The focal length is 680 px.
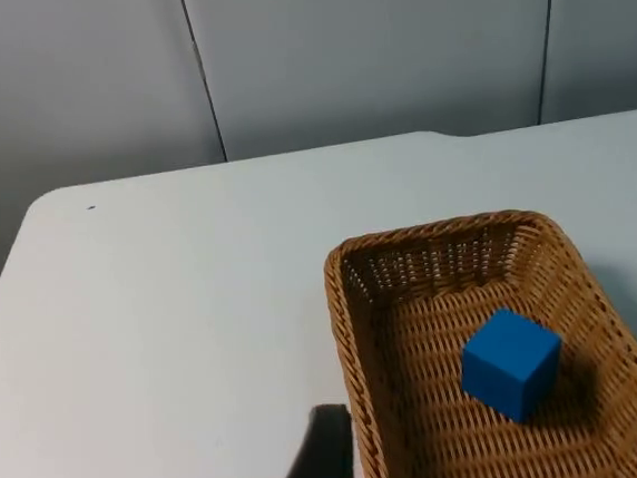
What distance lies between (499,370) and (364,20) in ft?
1.550

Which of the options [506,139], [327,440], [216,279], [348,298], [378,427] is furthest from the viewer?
[506,139]

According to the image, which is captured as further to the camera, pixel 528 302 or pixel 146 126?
pixel 146 126

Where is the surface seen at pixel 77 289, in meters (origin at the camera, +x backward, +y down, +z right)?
(-0.690, 0.051, -0.244)

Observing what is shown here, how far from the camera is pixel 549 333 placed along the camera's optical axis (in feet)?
1.589

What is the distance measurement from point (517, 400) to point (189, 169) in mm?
511

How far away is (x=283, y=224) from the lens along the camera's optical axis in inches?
28.72

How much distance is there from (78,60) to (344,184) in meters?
0.344

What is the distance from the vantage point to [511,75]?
2.766 feet

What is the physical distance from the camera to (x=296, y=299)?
0.637 meters

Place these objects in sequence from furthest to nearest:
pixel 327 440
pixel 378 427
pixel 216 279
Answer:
pixel 216 279 → pixel 378 427 → pixel 327 440

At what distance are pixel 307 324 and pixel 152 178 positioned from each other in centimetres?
33.5

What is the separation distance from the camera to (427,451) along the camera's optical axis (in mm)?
486

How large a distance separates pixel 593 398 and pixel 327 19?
0.503 meters

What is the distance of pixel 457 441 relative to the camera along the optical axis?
1.605 feet

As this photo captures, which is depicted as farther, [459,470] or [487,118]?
[487,118]

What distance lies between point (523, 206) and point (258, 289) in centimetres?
28.1

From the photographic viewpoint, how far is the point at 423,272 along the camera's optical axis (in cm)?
60.0

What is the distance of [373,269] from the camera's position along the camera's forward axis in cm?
59.3

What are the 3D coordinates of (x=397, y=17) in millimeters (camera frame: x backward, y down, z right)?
(-790, -252, 89)

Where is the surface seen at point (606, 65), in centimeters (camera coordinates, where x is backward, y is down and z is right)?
(-84.1, -20.9, 34.6)

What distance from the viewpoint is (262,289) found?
654 mm
